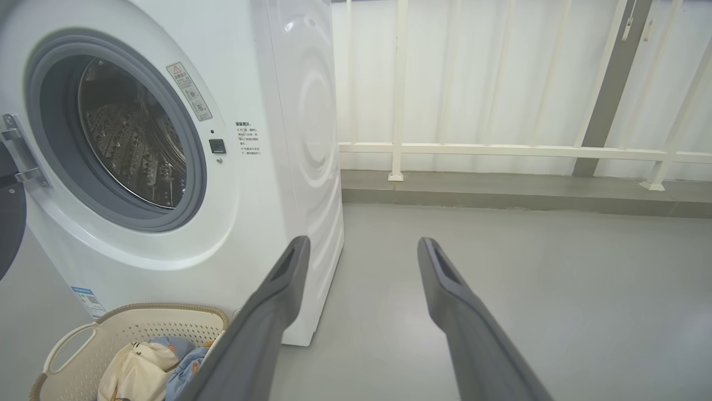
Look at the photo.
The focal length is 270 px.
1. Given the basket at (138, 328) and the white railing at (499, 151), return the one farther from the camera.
white railing
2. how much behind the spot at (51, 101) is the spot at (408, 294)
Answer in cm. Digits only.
32.8
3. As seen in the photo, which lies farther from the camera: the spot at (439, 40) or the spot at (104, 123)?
spot at (439, 40)
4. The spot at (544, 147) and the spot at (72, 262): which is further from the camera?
spot at (544, 147)
